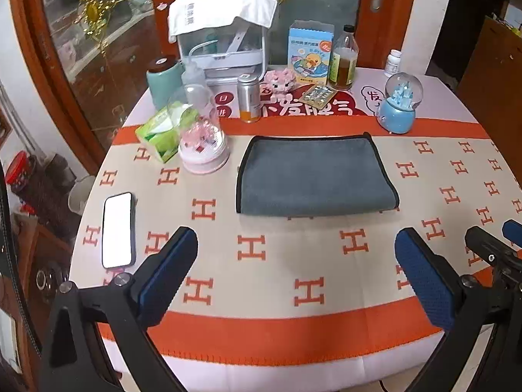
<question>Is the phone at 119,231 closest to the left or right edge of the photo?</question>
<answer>Left</answer>
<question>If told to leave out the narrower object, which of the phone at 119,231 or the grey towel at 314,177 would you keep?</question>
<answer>The grey towel</answer>
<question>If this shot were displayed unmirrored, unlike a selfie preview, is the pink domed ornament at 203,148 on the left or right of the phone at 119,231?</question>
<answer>Right</answer>
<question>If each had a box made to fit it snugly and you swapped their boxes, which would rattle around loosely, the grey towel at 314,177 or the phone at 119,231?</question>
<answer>The phone</answer>
